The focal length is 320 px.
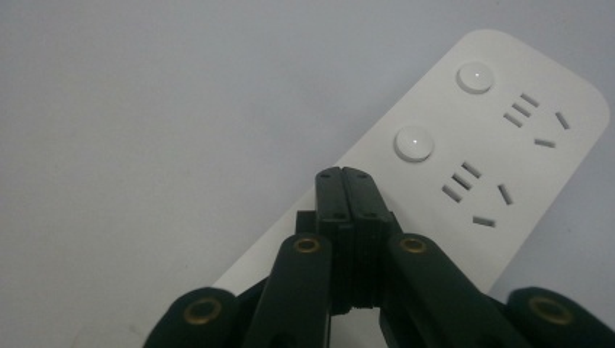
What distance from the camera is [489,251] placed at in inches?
4.09

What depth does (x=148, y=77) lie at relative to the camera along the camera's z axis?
170 mm

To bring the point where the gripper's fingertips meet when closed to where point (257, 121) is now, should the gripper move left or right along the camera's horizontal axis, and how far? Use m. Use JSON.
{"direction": "left", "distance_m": 0.034}

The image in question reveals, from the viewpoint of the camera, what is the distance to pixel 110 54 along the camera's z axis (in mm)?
177

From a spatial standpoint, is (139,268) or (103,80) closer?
(139,268)

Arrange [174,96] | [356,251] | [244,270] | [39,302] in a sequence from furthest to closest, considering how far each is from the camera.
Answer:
[174,96] > [39,302] > [244,270] > [356,251]

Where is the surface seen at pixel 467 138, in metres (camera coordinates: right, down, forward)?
(0.061, -0.013, 0.120)

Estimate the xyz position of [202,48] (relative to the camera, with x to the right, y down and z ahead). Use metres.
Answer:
(-0.059, -0.070, 0.177)

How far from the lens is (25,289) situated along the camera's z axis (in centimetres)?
13.2

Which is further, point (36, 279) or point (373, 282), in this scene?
point (36, 279)

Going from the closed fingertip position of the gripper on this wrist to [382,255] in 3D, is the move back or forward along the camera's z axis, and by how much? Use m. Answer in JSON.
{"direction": "back", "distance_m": 0.041}

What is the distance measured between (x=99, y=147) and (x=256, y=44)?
0.321 feet

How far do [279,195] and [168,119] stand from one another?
2.78 inches

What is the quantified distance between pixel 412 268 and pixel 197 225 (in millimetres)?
106

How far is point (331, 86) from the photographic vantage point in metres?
0.17

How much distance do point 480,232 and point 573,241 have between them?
0.07 metres

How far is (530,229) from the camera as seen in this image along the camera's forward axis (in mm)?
107

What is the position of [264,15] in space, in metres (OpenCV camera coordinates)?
(-0.025, -0.093, 0.185)

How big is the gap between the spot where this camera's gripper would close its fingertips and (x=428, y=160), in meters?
0.04

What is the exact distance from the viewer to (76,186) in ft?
0.49

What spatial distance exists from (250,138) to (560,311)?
0.13m

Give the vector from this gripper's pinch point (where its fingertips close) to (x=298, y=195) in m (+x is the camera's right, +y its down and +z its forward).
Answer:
(-0.013, 0.003, 0.033)

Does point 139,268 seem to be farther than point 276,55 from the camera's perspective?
No

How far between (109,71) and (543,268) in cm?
23.3

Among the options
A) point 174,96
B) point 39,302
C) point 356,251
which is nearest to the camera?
point 356,251

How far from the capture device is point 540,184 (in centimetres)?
11.2

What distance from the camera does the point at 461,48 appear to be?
13.5 cm
